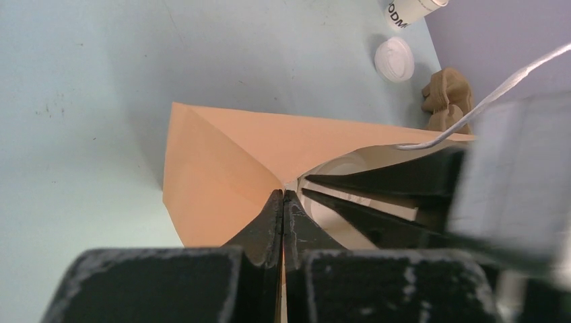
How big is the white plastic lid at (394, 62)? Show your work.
Real span ≈ 9.1 cm
Opposite edges: (384, 42), (403, 80)
Span in pixels = sqrt((403 - 384)^2 + (80 - 42)^2) = 42 px
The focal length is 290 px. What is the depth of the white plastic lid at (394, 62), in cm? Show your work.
Depth = focal length * real span / span in pixels = 290 * 9.1 / 42 = 62.8 cm
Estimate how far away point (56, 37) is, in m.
0.334
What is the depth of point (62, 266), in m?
0.295
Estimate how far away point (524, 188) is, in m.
0.062
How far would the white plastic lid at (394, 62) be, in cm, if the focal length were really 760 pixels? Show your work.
Depth = focal length * real span / span in pixels = 760 * 9.1 / 42 = 164.7 cm
